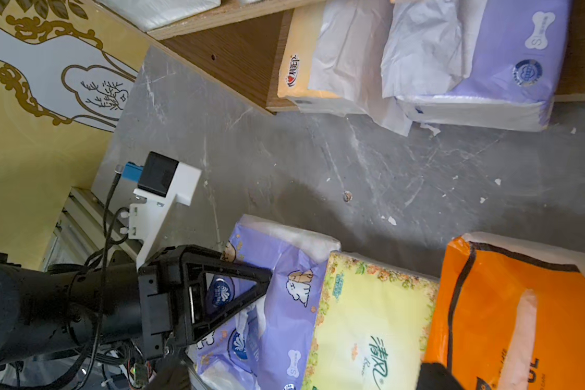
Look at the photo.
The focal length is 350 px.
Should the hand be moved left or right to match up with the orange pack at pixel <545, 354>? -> right
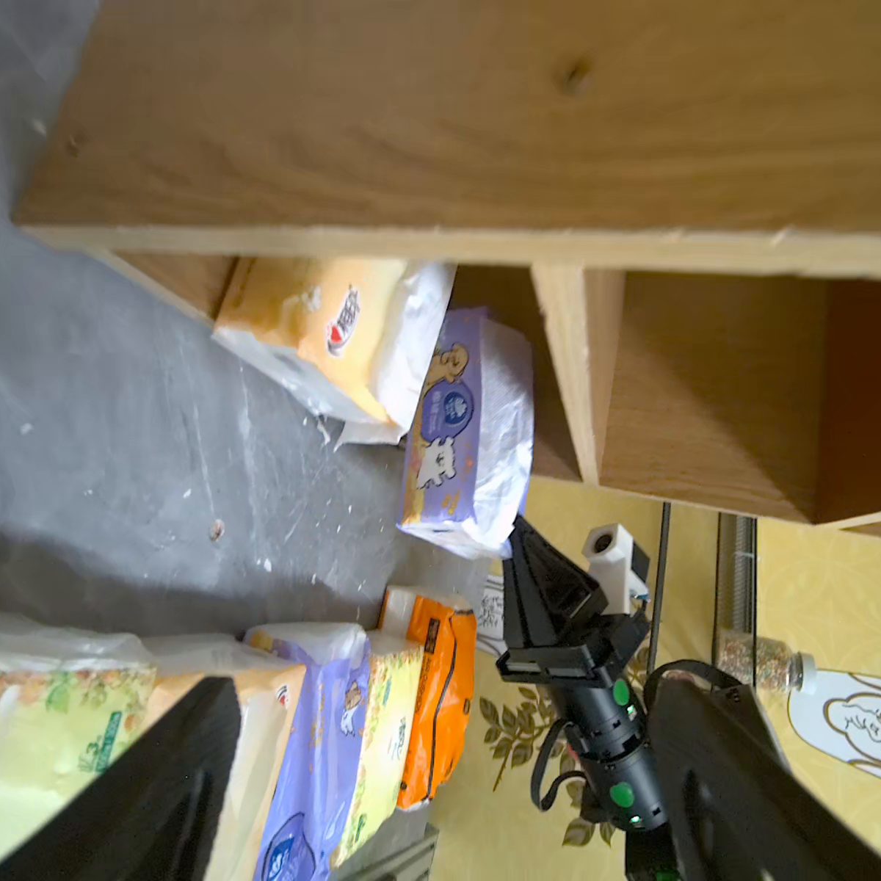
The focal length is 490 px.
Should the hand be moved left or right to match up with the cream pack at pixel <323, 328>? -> left
